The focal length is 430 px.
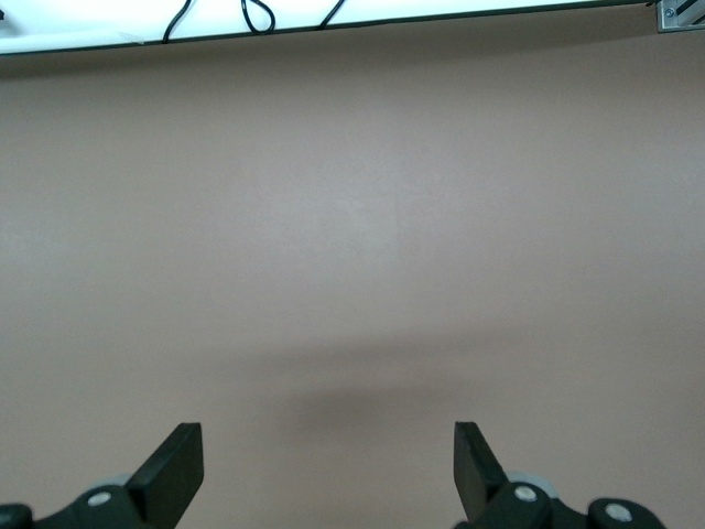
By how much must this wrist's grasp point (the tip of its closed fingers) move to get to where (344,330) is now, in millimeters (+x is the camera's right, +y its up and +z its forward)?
(-6, -23, 438)

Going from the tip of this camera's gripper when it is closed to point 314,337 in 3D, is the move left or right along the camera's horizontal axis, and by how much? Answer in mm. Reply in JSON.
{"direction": "left", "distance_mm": 48}

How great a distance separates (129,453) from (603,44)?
885 mm

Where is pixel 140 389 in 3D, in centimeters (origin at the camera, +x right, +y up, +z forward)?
(-31.0, -17.3, 60.9)

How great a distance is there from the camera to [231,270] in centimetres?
60.4

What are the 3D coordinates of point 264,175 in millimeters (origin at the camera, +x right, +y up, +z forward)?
(-128, 132, 600)

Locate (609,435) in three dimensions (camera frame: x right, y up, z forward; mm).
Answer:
(358, -235, 597)

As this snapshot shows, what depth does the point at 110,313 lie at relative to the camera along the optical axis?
608mm

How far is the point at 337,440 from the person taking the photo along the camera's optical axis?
0.60m

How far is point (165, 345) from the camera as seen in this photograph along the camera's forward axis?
1.993 feet

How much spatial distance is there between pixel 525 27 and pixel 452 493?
0.66m

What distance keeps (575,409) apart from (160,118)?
71.7 centimetres

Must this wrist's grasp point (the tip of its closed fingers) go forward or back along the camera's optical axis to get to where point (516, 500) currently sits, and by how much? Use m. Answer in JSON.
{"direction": "back", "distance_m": 0.063}

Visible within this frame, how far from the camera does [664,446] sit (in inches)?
23.46

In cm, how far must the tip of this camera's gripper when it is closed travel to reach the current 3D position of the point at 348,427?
46.8

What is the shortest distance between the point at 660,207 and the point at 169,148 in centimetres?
69.6

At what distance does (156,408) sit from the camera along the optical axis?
0.61 m

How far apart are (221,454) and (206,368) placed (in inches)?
4.94

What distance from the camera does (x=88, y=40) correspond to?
59.0 centimetres

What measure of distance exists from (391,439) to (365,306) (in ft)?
0.63

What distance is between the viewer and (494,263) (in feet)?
1.96

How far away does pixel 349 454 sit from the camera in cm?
60.4
